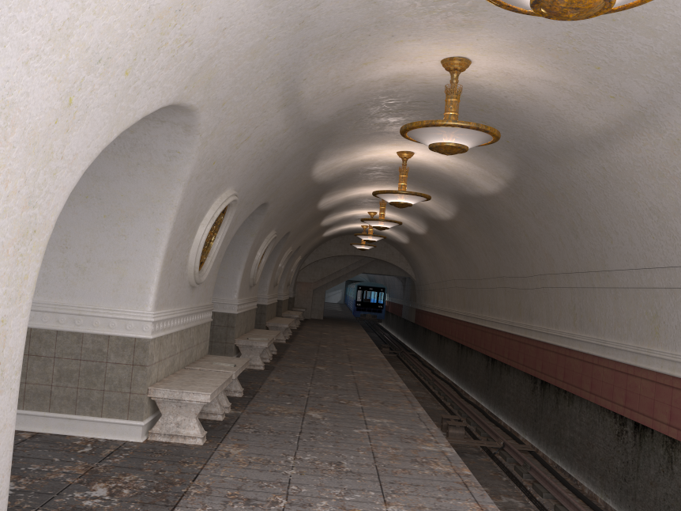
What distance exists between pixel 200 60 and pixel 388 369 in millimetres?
10753

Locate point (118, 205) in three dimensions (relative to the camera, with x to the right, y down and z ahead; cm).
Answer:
(-205, -46, 642)

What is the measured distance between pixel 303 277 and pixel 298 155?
73.5ft

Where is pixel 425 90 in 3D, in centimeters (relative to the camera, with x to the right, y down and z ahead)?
(99, -193, 828)

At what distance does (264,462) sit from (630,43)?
4679 millimetres

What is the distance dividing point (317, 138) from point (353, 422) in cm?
376

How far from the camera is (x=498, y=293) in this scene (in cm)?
1620

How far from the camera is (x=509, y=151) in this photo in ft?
32.8

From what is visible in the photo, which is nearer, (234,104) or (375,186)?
(234,104)

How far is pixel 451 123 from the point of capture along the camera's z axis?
668 cm

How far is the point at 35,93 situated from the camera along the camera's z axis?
314cm

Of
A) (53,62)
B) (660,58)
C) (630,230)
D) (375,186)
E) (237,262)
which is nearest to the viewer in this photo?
(53,62)

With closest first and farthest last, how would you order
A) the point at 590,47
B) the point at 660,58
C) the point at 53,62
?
1. the point at 53,62
2. the point at 660,58
3. the point at 590,47

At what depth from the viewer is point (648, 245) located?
8296 millimetres

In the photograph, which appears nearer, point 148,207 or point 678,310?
point 148,207

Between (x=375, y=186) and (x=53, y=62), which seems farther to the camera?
(x=375, y=186)

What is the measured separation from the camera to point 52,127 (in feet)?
11.3

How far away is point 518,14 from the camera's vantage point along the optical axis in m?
5.90

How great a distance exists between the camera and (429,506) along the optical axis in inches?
212

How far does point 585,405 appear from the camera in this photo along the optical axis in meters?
10.8

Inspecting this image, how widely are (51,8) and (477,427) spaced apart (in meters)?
12.7

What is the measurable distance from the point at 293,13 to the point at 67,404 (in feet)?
13.6

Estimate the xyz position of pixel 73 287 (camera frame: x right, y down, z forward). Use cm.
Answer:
(-254, 30, 657)
